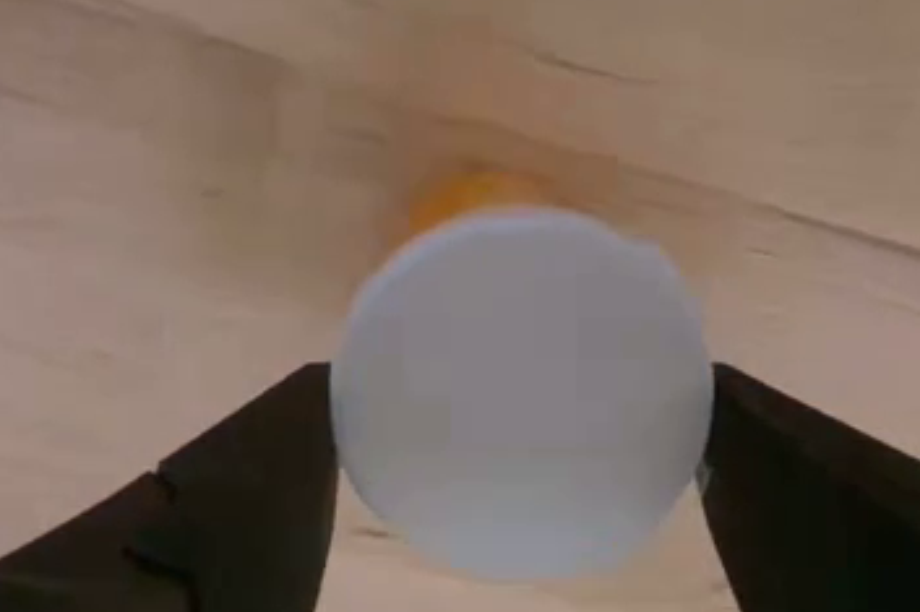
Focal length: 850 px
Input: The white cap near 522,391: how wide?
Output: 1.7 inches
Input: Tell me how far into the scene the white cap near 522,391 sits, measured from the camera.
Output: 3.8 inches
